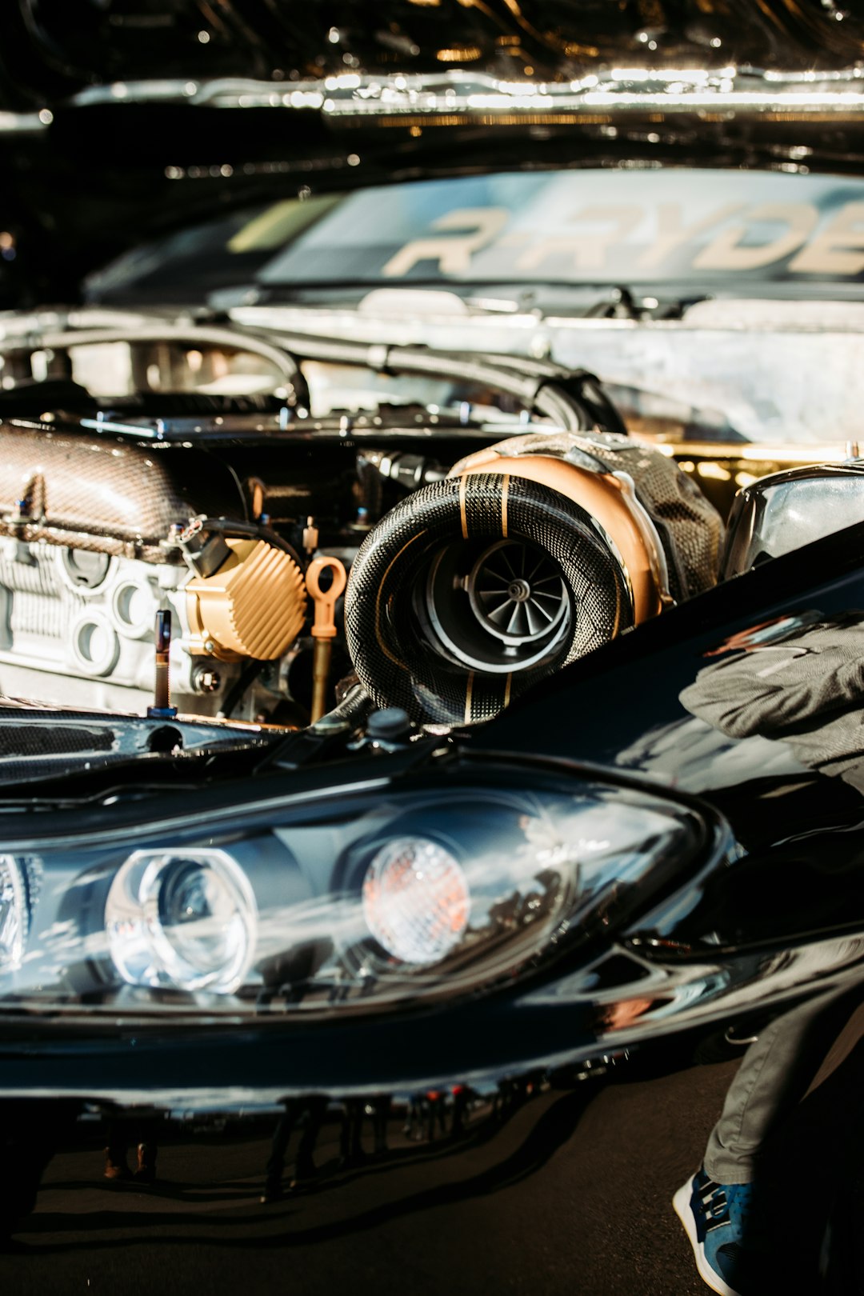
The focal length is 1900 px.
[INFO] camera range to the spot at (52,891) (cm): 113
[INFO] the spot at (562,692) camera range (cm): 116
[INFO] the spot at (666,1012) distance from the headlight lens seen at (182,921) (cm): 29
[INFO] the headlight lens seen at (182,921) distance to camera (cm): 111
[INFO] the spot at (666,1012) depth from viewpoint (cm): 107
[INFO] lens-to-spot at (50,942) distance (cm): 113
